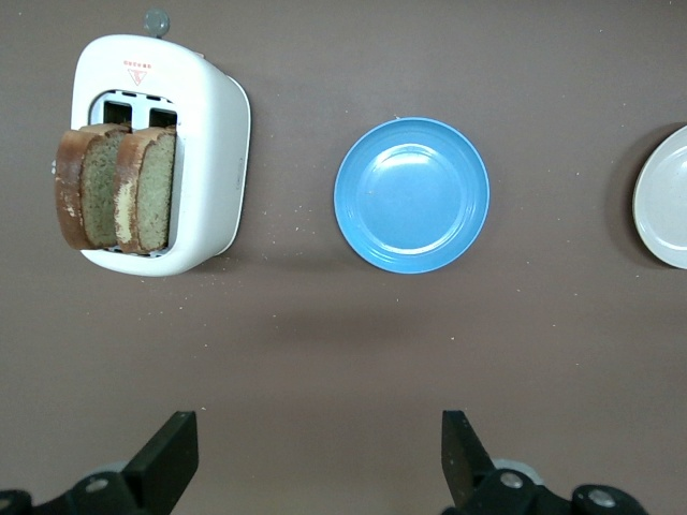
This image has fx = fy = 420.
Operator: side-to-side offset of the blue plate seen at (x=411, y=190) from fingertips
A rough figure will do. Say it as you would aloud.
Robot: ninety-four millimetres right
Operator: What is the fingertip distance to the slice seen at (x=87, y=152)? A rough figure will do. Say it as you would aloud.
Robot: two hundred eighty-eight millimetres
Operator: How far up or down in the gripper frame must the TCP shift to be aligned with the blue plate seen at (x=411, y=190)? A rough figure will do. Say it as you would aloud.
Robot: one hundred twenty-three millimetres up
Operator: Guess how far the blue plate seen at (x=411, y=190) is from the lens. A rough figure will do. Say it as you would aloud.
Robot: five hundred forty-six millimetres
